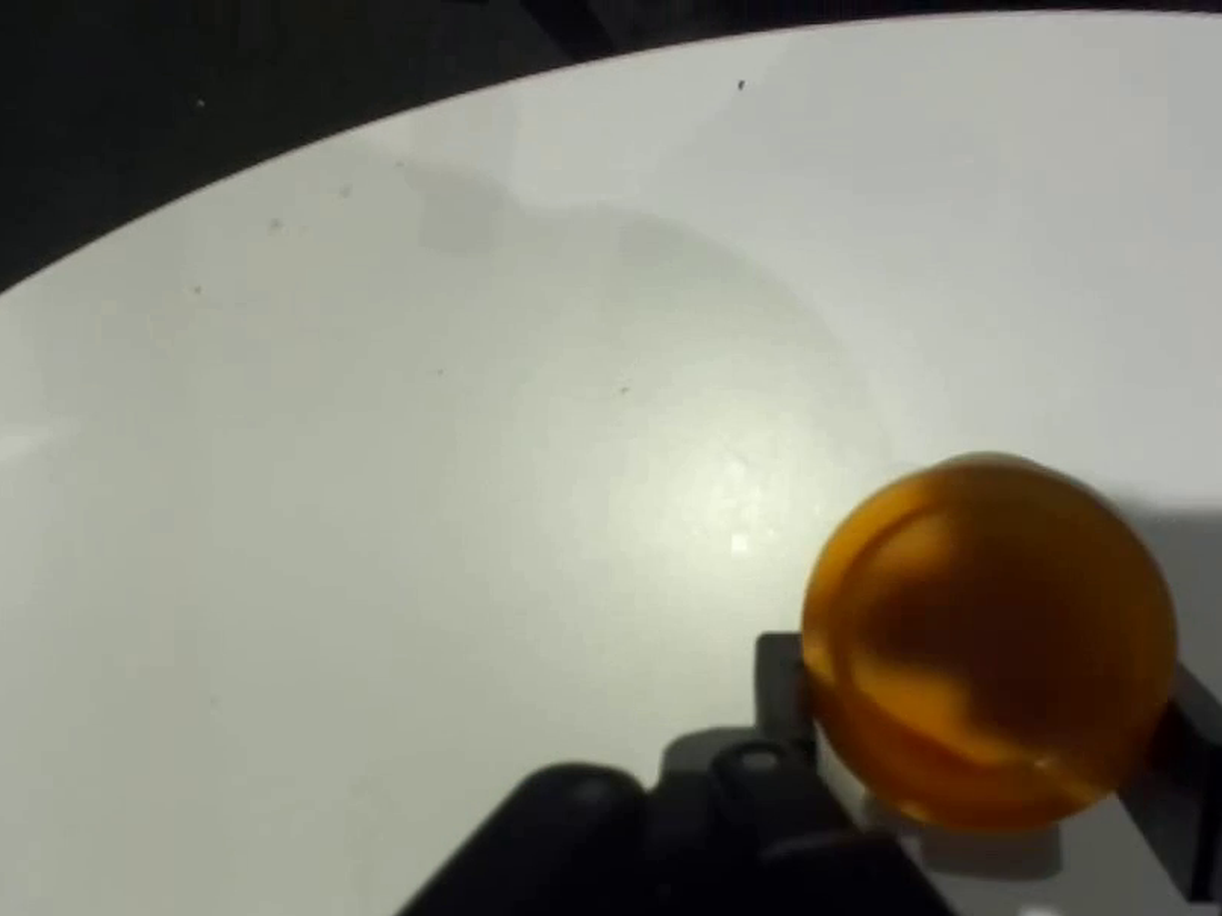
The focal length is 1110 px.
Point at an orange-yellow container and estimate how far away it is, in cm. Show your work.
Position in the image: (988, 603)
Edge pixels: (803, 642), (1175, 642)
Span in the image = 1175 - 803 = 372 px
Physical span ≈ 5.0 cm
Depth = focal length × physical span / span in the image = 1110 × 5.0 / 372 = 14.9 cm
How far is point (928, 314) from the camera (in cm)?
22.9
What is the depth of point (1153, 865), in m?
0.222
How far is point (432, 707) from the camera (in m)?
0.253
